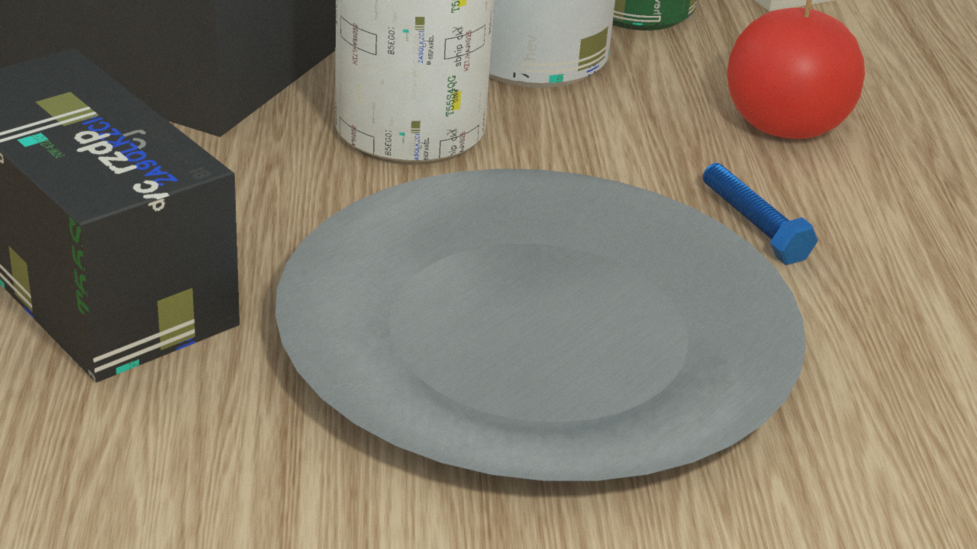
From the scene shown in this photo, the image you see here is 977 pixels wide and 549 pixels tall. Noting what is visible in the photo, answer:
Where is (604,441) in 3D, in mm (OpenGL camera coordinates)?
(43, -61, -586)

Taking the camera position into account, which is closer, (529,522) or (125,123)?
(529,522)

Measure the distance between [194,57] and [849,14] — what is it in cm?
39.7

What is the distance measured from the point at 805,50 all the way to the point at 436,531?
1.095 feet

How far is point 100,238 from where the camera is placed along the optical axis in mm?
580

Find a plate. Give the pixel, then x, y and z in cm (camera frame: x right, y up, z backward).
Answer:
[540, 325], at (2.1, -2.1, -65.5)

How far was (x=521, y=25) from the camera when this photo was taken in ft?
2.658

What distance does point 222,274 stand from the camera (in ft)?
2.063

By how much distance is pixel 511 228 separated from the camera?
2.327ft

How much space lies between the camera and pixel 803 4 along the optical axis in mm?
942

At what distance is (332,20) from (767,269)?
11.46 inches

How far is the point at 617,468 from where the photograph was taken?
1.866 ft

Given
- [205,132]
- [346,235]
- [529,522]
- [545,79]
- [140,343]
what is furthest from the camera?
[545,79]

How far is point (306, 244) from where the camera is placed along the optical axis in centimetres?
67.4

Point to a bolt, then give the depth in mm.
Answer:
(763, 216), 720 mm

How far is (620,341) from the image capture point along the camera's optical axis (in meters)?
0.649

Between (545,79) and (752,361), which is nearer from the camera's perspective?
(752,361)

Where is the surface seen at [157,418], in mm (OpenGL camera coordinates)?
(-124, -54, -598)

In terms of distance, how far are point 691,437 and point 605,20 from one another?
0.309m
